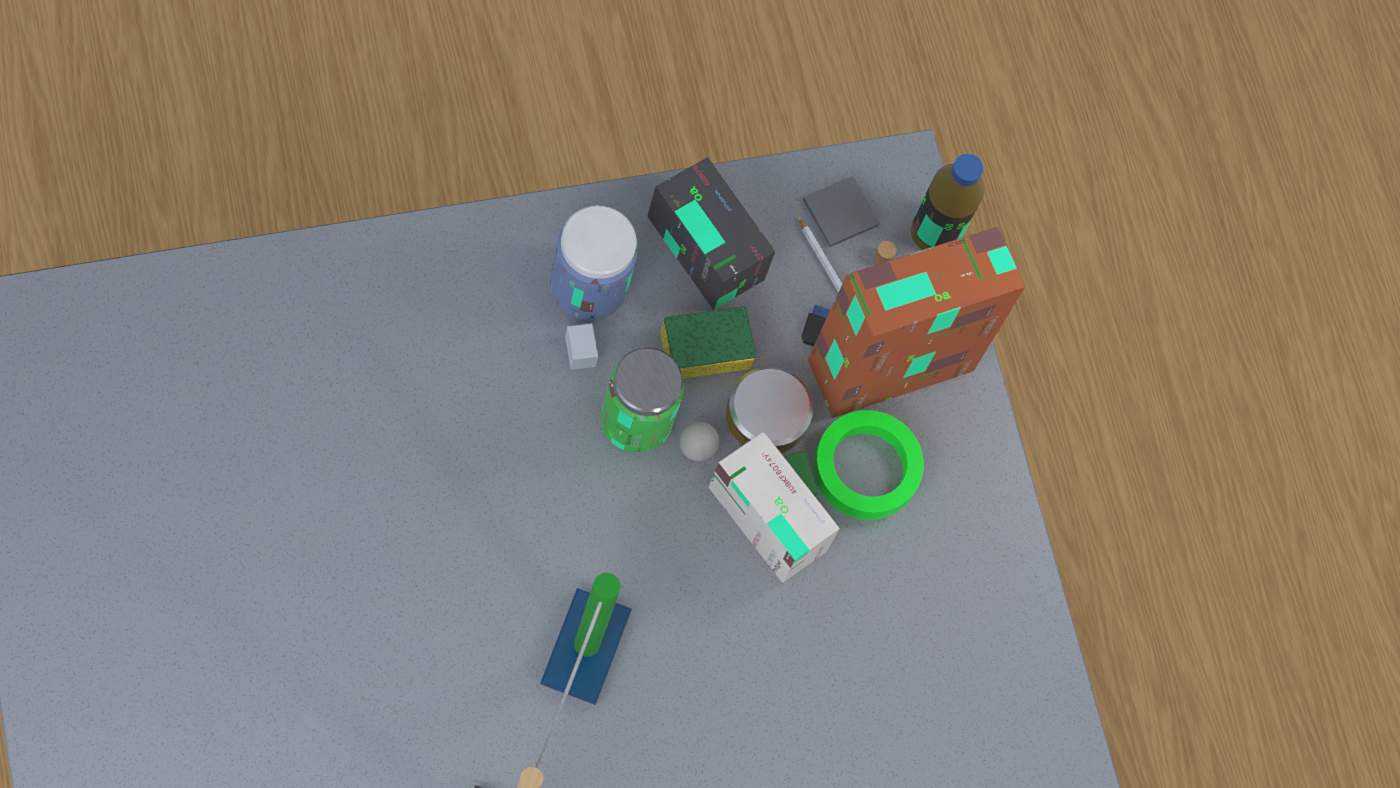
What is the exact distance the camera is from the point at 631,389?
106.41 inches

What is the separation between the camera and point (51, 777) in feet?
8.577

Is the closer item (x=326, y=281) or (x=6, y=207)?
(x=326, y=281)

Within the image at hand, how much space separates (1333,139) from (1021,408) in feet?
2.038

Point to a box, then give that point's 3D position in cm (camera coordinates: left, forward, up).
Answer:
(914, 321), at (-20.3, 264.8, 6.9)

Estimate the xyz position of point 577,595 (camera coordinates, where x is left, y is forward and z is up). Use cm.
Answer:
(12.0, 272.8, -19.7)

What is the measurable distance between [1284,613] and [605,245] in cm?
127.4

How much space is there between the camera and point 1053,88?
150.74 inches

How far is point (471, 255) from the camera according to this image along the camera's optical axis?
112.51 inches

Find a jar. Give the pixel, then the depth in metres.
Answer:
(593,263), 2.740 metres

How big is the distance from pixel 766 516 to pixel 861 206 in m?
0.393

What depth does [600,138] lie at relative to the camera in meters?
3.712

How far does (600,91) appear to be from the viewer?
3.737 m

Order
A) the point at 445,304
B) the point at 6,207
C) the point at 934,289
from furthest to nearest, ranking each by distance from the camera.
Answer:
the point at 6,207
the point at 445,304
the point at 934,289

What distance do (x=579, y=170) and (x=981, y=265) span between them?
1114 millimetres

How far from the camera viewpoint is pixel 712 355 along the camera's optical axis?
2813 mm

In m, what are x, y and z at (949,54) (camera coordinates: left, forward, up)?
(-0.342, 3.826, 0.465)

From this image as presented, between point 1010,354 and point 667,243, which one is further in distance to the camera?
point 1010,354

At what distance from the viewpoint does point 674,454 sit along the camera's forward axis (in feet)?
9.218
